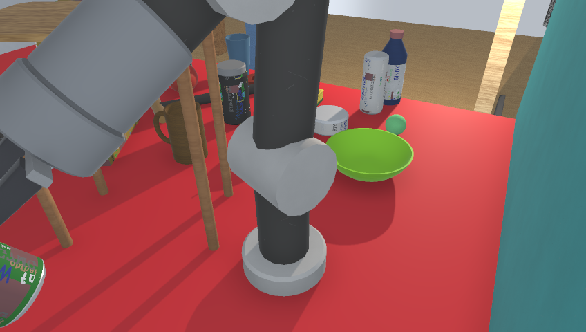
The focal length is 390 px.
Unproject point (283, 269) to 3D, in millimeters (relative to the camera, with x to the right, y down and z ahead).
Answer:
(-12, 128, 478)

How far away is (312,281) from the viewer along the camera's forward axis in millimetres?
487

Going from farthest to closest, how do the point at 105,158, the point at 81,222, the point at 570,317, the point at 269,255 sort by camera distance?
the point at 81,222, the point at 269,255, the point at 105,158, the point at 570,317

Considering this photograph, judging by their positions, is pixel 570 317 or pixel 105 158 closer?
pixel 570 317

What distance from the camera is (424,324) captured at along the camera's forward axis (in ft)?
1.49

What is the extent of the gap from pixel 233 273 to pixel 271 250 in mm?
81

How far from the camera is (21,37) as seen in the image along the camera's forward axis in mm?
381

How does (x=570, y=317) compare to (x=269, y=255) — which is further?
(x=269, y=255)

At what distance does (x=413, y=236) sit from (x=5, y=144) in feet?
1.63

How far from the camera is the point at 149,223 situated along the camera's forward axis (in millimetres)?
601

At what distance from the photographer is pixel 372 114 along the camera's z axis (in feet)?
2.93

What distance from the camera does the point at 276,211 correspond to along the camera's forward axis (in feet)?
1.43

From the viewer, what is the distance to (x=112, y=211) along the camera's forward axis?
2.050 ft

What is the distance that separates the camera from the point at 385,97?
926 mm

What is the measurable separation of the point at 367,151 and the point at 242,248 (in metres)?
0.35

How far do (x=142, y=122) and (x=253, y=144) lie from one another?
1.841 ft

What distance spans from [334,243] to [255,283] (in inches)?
5.30

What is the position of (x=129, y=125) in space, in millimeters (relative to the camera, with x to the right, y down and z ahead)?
(-113, -28, 267)

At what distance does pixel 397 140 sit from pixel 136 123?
56.6 cm

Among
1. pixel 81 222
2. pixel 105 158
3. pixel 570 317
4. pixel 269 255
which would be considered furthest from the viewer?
pixel 81 222

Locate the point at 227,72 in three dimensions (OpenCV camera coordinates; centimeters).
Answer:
(-13.3, -19.0, 79.0)

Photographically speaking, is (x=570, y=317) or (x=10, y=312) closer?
(x=570, y=317)

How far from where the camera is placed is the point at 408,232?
577mm
